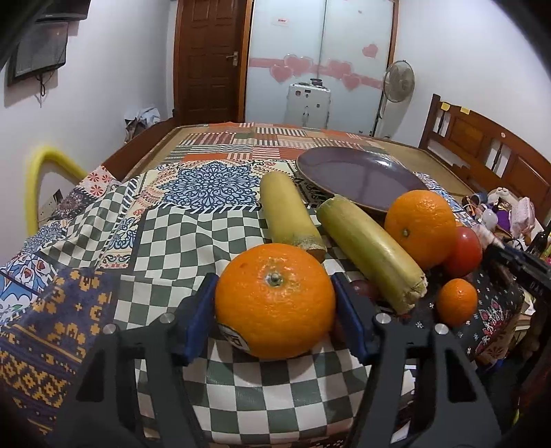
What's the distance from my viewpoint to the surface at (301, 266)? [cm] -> 9.6cm, roughly.
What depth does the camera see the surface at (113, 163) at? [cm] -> I'd say 52.7cm.
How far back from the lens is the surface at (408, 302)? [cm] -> 10.6cm, roughly.
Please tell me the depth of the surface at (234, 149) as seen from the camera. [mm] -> 852mm, roughly.
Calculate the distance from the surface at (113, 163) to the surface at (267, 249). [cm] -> Somewhere around 70.9cm.
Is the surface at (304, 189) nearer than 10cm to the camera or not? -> No
